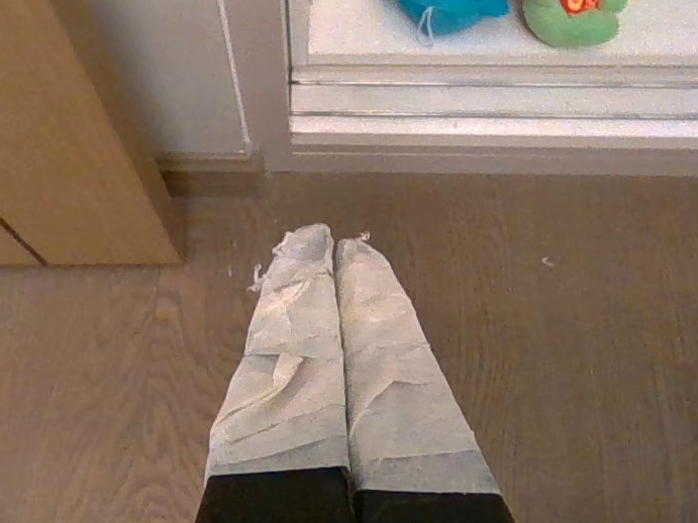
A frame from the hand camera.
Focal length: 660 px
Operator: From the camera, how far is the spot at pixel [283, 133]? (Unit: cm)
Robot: Looks like 76.2 centimeters.
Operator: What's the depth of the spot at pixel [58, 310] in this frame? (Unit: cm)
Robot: About 74.3 centimeters.
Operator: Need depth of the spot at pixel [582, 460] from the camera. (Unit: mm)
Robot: Maybe 726 millimeters.
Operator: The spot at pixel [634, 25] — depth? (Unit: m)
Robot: The spot at pixel [634, 25] sits about 0.845 meters away.
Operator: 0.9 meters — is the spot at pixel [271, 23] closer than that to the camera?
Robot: yes
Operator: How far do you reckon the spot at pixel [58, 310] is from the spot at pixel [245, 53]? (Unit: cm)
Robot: 37.8 centimeters
